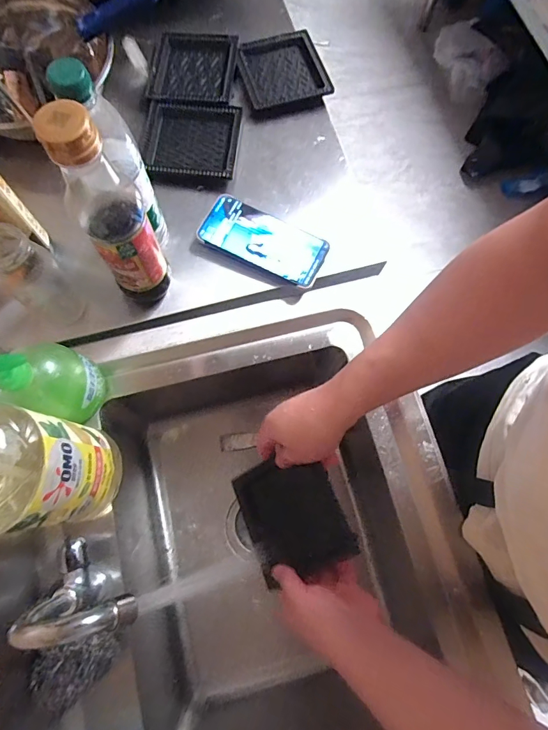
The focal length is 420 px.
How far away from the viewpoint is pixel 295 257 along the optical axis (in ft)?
1.794

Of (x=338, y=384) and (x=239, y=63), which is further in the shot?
(x=239, y=63)

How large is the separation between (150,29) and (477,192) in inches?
58.47

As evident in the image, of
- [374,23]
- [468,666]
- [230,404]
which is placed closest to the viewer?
[468,666]

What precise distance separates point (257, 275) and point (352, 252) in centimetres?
123.1

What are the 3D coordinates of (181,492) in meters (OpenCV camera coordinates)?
(-0.156, 0.215, 0.705)

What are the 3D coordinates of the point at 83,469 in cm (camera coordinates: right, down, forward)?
(-18.3, 10.1, 40.2)

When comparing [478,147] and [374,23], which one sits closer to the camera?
[478,147]

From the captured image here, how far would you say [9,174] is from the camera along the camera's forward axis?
67.9 centimetres

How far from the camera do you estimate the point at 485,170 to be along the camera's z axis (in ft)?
5.693

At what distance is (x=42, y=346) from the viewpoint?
1.468 ft

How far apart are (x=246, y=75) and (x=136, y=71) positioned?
0.177 m

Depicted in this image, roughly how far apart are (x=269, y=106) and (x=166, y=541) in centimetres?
70.3

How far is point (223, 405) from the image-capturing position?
726 millimetres

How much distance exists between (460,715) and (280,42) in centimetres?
87.9

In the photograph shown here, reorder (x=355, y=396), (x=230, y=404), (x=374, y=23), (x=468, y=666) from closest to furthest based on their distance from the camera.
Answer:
(x=355, y=396) < (x=468, y=666) < (x=230, y=404) < (x=374, y=23)

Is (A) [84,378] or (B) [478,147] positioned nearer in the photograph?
(A) [84,378]

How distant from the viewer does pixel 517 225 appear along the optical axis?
0.309m

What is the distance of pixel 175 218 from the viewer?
0.593 meters

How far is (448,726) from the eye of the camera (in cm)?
32.7

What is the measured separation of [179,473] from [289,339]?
1.071ft

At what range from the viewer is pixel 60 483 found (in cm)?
36.2

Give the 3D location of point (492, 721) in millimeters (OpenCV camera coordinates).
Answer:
(171, 279, 327)
